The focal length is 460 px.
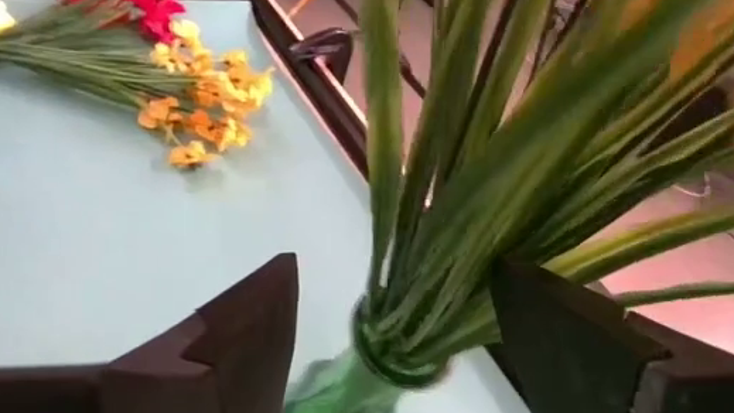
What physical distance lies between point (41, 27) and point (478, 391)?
414mm

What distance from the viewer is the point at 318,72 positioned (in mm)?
440

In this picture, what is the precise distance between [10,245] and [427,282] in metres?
0.256

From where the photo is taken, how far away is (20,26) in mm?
340

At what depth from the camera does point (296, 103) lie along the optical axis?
41.7 centimetres

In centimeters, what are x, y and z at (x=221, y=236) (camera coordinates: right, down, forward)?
(-9.6, 2.0, 30.0)

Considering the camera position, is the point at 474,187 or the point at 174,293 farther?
the point at 174,293

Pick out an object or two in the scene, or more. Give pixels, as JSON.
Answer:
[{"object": "green vase", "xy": [351, 391]}]

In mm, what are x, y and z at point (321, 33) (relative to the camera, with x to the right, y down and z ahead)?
(-45, -172, 449)

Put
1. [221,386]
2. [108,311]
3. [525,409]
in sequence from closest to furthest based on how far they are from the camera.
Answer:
1. [221,386]
2. [108,311]
3. [525,409]

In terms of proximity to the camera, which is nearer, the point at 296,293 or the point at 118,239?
the point at 296,293

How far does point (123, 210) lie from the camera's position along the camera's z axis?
290 mm

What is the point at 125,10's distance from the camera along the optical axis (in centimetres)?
37.9

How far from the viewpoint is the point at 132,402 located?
40 mm

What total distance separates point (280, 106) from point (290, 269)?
33.5cm

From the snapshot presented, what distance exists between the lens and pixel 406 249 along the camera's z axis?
11.3 cm

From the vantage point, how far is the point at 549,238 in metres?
0.109

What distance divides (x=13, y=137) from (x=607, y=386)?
36.2 cm
